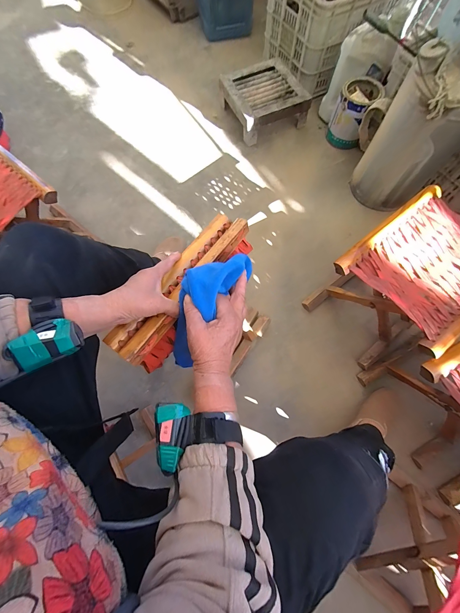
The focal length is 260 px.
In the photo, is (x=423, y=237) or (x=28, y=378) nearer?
(x=28, y=378)

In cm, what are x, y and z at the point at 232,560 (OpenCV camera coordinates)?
(0.2, 20.9, 21.1)

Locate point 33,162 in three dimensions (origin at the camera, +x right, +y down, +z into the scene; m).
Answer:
(-0.765, -0.563, 1.002)

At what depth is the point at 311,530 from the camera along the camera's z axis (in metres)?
0.261

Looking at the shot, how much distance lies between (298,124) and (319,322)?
809 millimetres

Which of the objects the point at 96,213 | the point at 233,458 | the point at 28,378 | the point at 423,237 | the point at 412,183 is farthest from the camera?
the point at 96,213

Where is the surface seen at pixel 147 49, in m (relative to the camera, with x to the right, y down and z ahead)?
(-0.371, -1.156, 1.152)

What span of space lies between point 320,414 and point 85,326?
0.624m

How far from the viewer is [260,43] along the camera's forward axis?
1.207 meters

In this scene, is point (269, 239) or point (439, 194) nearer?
point (439, 194)

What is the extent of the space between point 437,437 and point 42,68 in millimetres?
2063

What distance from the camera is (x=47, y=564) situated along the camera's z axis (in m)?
0.145

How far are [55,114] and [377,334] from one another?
1516 millimetres

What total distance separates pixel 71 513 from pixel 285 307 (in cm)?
69.7

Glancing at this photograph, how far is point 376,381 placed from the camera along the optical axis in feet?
2.326

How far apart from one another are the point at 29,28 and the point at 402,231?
210.9 centimetres

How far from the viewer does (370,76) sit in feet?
2.962

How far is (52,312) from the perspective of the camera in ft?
1.068

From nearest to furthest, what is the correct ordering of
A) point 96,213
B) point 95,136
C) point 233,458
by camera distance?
point 233,458, point 96,213, point 95,136

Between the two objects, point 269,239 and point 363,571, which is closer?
point 363,571

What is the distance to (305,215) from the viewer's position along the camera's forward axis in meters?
0.908

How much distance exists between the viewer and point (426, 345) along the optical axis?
1.558ft

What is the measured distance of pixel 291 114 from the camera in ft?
3.174
